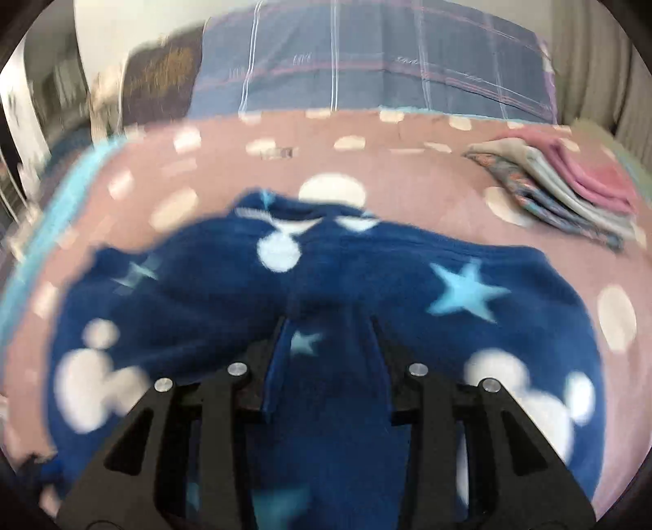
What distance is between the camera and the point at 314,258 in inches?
6.02

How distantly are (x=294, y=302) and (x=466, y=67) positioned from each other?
0.99 meters

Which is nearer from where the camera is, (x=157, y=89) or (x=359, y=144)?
(x=359, y=144)

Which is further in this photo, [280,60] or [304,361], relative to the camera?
[280,60]

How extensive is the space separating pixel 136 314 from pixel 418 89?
87.9 cm

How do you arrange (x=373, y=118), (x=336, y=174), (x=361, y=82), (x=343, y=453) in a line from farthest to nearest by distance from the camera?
1. (x=361, y=82)
2. (x=373, y=118)
3. (x=336, y=174)
4. (x=343, y=453)

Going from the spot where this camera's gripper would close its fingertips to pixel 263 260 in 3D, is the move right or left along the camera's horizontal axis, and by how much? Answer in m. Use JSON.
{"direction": "left", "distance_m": 0.042}

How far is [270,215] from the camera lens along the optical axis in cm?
19.2

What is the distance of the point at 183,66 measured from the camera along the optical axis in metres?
0.68

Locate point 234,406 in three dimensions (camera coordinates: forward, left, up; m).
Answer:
(0.060, 0.027, -0.043)

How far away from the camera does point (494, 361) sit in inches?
3.99

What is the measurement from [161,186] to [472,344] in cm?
45.1

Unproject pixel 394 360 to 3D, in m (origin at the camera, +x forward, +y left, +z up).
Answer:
(0.086, -0.025, -0.038)

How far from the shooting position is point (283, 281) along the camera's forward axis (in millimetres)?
143

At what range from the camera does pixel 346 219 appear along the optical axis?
0.18 metres

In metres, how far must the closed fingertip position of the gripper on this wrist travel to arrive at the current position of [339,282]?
0.03

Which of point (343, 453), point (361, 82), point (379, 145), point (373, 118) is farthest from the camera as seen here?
point (361, 82)

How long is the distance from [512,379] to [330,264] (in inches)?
4.94

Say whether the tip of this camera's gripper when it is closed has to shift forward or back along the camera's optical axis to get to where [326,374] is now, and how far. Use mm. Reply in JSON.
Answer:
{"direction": "back", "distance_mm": 23}

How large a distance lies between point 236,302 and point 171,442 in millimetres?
97

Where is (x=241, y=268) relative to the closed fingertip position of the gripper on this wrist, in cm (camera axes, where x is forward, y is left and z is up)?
(2.5, 5.6, 3.1)

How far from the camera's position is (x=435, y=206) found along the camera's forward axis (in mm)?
235

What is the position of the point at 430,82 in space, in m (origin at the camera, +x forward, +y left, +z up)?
(0.624, -0.344, 0.585)

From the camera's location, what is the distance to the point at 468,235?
208 mm

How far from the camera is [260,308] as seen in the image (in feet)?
0.44

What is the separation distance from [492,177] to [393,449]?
0.33 meters

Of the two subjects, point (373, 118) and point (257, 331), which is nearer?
point (257, 331)
